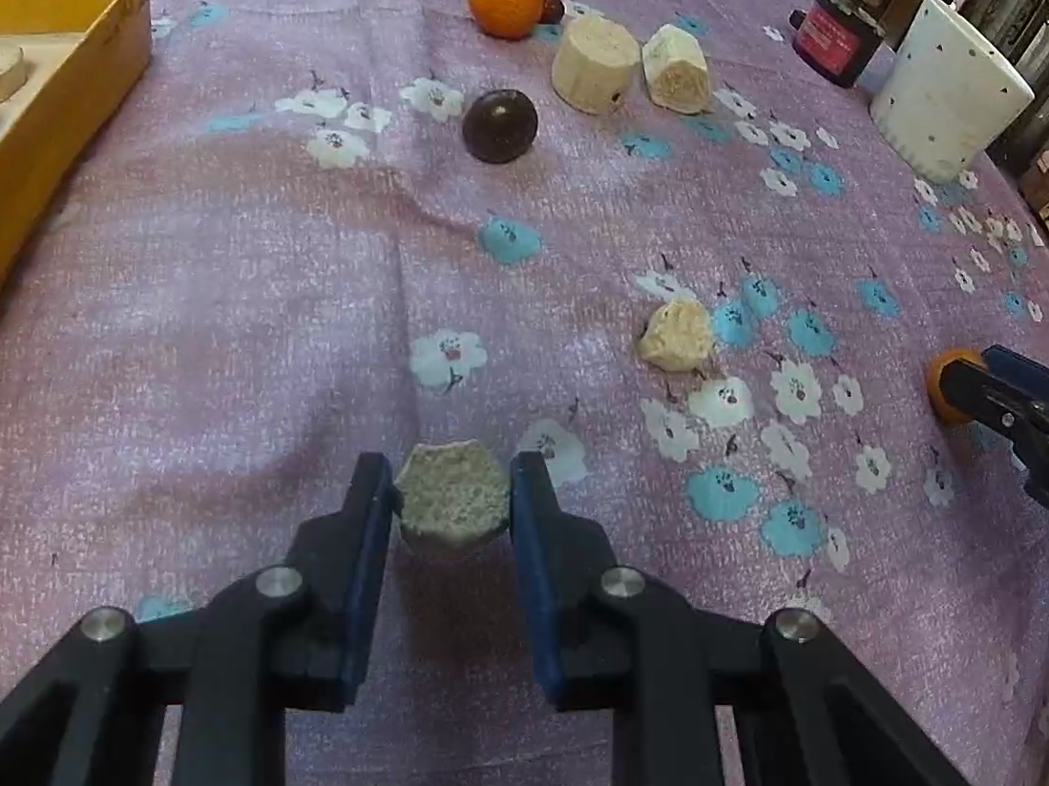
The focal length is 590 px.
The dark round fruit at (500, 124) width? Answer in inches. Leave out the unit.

1.1

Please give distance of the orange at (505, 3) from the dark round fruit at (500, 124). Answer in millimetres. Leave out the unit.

86

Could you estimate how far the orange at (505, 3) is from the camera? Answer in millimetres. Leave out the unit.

237

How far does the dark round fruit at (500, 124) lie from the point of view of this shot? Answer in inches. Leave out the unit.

7.7

